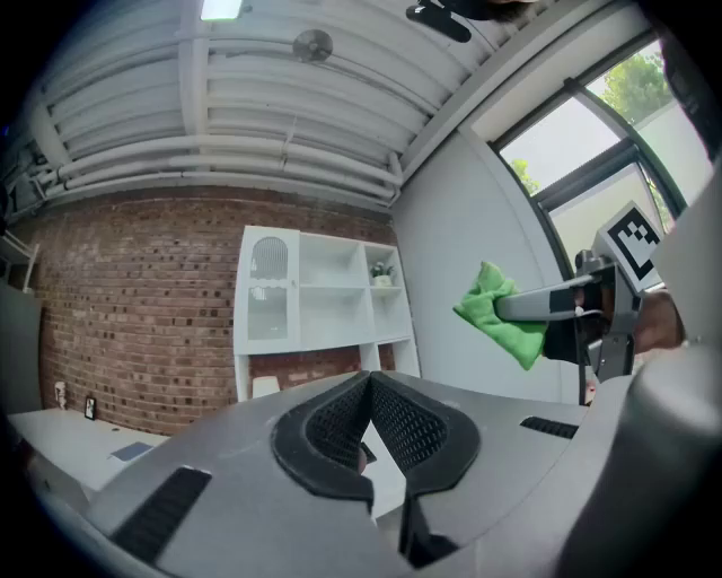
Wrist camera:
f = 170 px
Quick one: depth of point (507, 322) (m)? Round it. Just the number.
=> 0.15
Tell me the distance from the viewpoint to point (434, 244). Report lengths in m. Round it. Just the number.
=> 1.26
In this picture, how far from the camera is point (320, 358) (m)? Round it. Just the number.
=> 1.06
